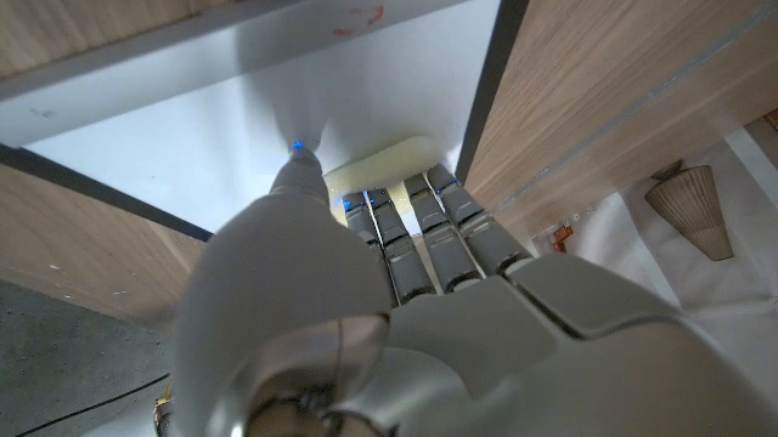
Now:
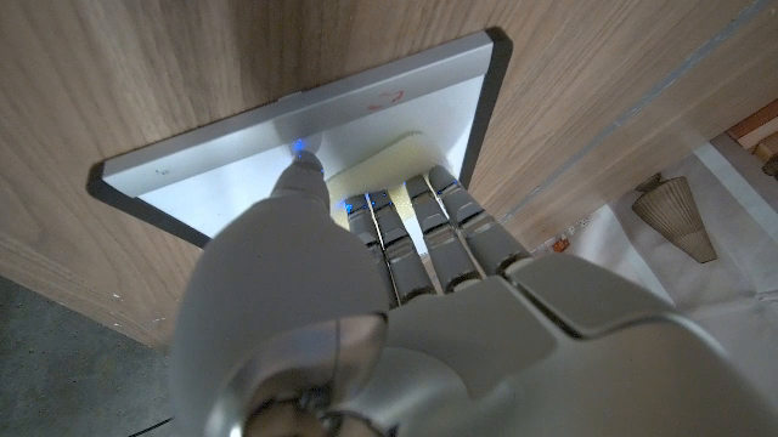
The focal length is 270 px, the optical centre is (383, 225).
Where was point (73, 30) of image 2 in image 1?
out of view
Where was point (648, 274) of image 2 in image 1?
[654, 270]
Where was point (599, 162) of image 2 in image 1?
[620, 143]
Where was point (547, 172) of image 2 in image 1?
[560, 152]
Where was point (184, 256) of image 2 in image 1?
[127, 227]
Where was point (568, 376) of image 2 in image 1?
on the gripper
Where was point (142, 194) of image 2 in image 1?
[32, 144]
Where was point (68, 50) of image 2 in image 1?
out of view
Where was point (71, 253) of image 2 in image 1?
out of view
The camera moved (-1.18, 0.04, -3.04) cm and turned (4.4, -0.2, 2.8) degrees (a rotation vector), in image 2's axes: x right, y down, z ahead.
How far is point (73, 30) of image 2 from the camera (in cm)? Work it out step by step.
Same point in image 1: out of view, so can't triangulate
Depth ≈ 8.2 cm
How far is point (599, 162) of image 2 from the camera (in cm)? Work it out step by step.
Same point in image 1: (620, 143)
Lens distortion: small
With the camera's turn undone = (620, 143) rotated by (-4.4, 0.2, -2.8) degrees = (613, 154)
Disparity in x = 613 - 599 = 14 px
Pixels from centre = 613 - 383 = 230 px
Depth = (focal length · move right - pixels from centre · move ahead) / disparity = (270 · (-1.18) - 230 · (-3.04)) / 14 = (-318.6 - (-699.2)) / 14 = 380.6 / 14 = 27.2 cm
